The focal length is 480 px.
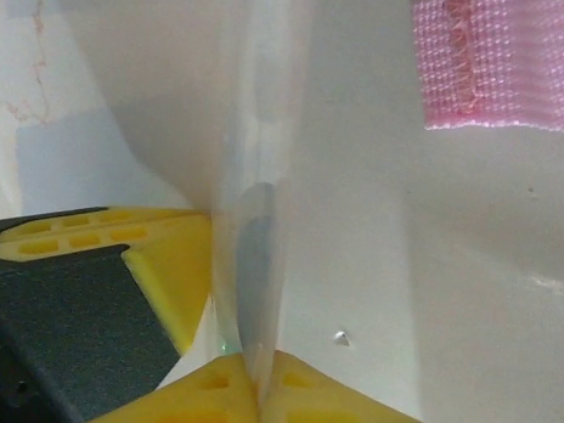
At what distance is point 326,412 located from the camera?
0.236 feet

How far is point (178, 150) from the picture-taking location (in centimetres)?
15.7

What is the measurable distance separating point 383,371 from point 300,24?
0.10 metres

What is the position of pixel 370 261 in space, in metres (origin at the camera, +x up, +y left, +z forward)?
(-0.013, -0.023, 0.126)

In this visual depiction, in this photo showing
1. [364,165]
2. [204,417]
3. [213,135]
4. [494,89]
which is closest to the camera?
[204,417]

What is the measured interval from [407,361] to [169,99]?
0.10 meters

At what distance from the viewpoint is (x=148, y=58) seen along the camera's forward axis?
0.492 feet

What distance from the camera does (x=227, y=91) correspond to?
135 millimetres

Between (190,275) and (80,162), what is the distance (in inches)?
3.81

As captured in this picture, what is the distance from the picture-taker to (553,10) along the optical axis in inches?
3.29

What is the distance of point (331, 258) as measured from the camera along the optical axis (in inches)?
5.25

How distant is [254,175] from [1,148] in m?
0.18

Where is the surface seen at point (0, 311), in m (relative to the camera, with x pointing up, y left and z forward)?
(-0.023, 0.065, 0.106)

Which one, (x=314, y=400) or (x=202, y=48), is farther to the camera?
(x=202, y=48)

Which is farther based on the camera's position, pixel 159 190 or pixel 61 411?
pixel 159 190

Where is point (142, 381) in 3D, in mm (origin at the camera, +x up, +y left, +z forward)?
(-46, 38, 126)

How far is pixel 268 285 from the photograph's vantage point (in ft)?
0.49

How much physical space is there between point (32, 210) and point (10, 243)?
13.9cm

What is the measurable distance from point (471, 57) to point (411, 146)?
2.2 cm

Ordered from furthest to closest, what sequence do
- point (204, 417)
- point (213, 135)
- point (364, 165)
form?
point (213, 135), point (364, 165), point (204, 417)

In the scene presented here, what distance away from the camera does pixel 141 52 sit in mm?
151

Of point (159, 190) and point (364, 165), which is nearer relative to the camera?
point (364, 165)

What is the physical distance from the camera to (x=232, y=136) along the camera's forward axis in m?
0.14
